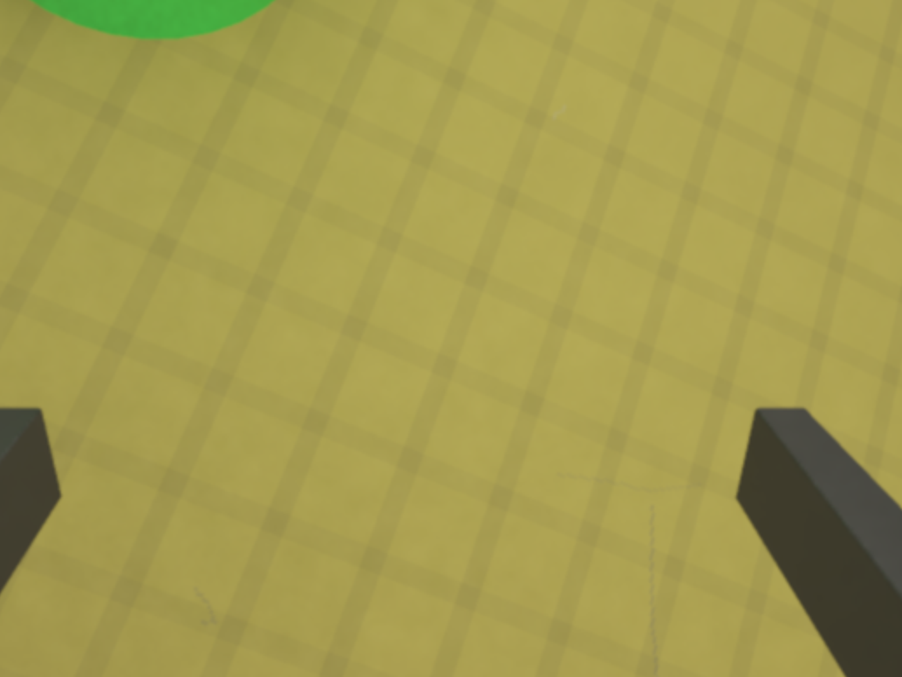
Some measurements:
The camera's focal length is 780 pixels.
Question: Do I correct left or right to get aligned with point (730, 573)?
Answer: Confirmed: right.

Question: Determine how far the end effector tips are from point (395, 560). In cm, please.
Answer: Around 7.1 cm to point (395, 560).

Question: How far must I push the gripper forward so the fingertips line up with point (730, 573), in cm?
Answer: I'd say 5.5 cm.

